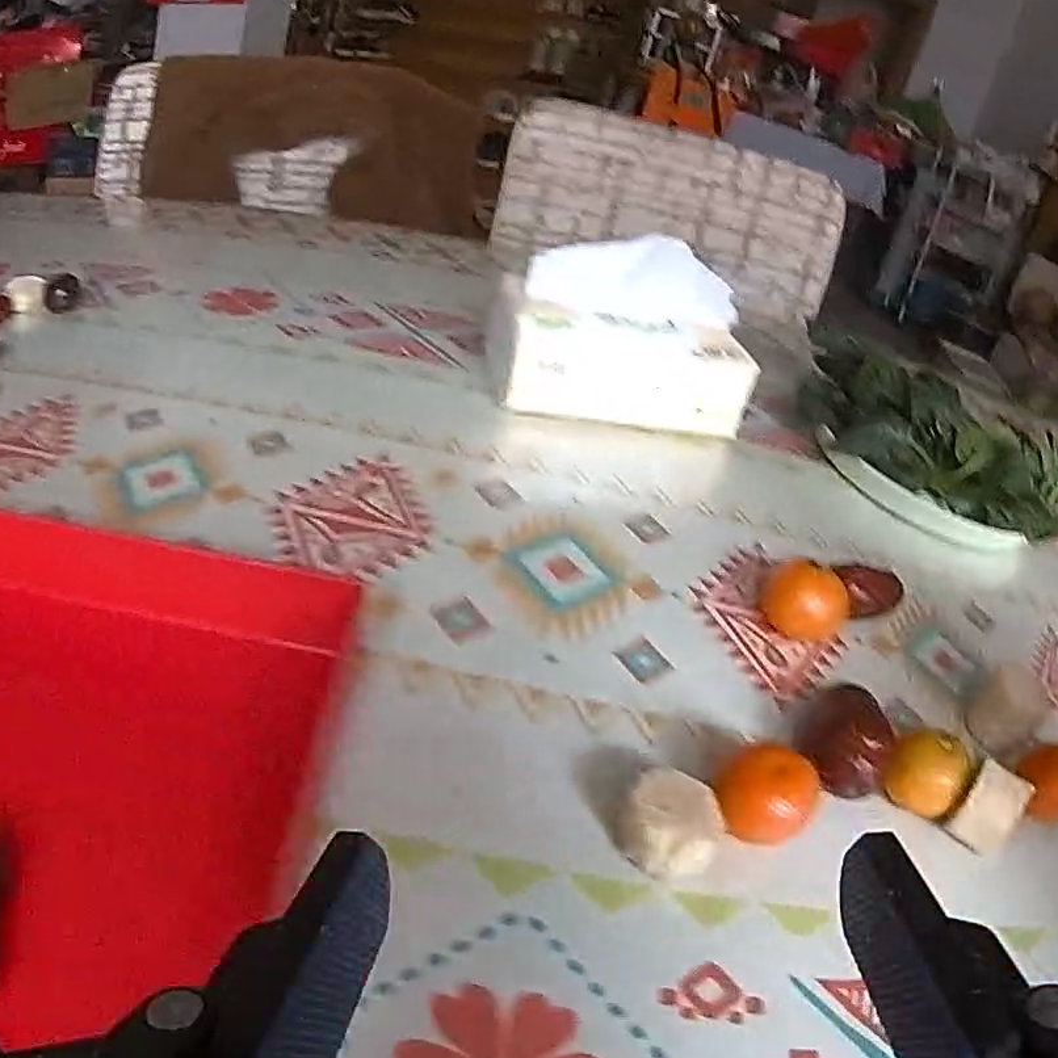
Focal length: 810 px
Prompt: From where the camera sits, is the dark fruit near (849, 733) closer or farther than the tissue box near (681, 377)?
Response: closer

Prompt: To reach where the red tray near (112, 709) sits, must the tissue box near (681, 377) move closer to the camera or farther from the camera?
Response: closer

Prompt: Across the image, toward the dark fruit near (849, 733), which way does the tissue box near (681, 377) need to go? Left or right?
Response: right

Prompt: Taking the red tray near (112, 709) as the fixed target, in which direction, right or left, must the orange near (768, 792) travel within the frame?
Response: left

